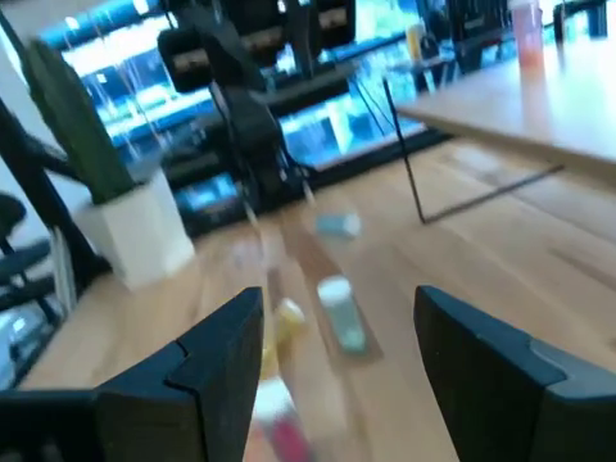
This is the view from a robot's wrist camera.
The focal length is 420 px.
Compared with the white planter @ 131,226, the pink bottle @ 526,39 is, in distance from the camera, closer.
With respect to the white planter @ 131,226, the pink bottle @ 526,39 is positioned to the right in the frame.
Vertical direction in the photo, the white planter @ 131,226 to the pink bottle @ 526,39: up.
